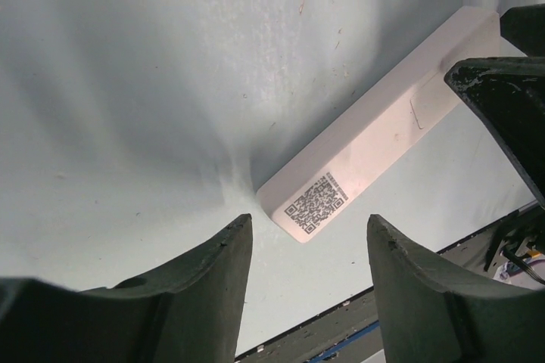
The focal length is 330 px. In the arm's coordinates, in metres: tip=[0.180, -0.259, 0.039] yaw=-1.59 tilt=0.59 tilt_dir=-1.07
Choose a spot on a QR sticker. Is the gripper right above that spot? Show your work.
QR sticker: at (324, 198)
Where the gripper would land: (298, 209)
Gap right in the picture ~ 0.015 m
Gap up in the picture ~ 0.001 m
Picture right, in the arm's axes = (cos(yaw), sin(yaw)) = (cos(-1.59), sin(-1.59)) = (-0.019, -1.000)
Picture up, in the arm's axes = (-sin(yaw), cos(yaw)) = (1.000, -0.019)
Move = gap right * picture right + gap up * picture up = 0.015 * (-0.019, -1.000) + 0.001 * (1.000, -0.019) = (0.001, -0.015) m
Target = tip + move = (0.180, -0.259) + (0.001, -0.015) = (0.181, -0.274) m
Distance to move = sqrt(0.001**2 + (-0.015)**2) = 0.015 m
Lined up (within 0.02 m)? 0.015 < 0.02, so yes
